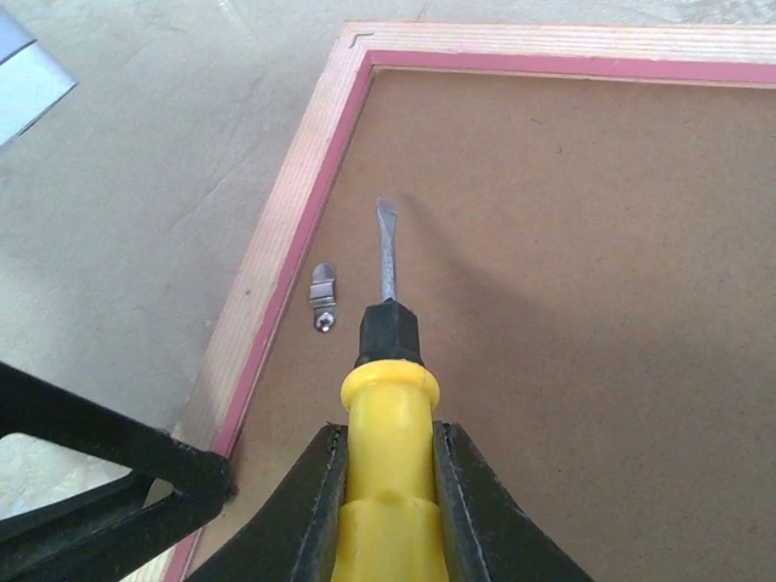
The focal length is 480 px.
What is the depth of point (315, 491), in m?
0.065
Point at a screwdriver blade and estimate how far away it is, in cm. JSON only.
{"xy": [386, 211], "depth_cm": 15.0}
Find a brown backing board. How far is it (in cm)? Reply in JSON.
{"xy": [588, 235], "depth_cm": 14.2}
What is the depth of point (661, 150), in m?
0.146
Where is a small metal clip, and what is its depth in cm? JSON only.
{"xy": [321, 287], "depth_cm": 15.6}
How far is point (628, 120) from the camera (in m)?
0.152
